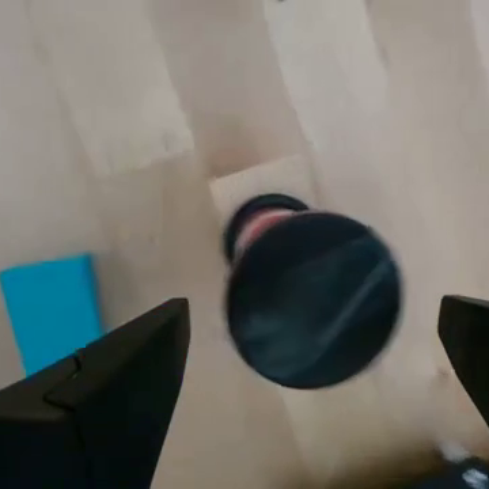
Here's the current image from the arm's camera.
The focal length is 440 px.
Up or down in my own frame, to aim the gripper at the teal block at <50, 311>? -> Down
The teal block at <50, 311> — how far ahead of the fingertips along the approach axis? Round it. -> 0.07 m
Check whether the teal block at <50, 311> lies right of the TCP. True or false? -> False
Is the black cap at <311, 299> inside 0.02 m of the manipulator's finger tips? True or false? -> True
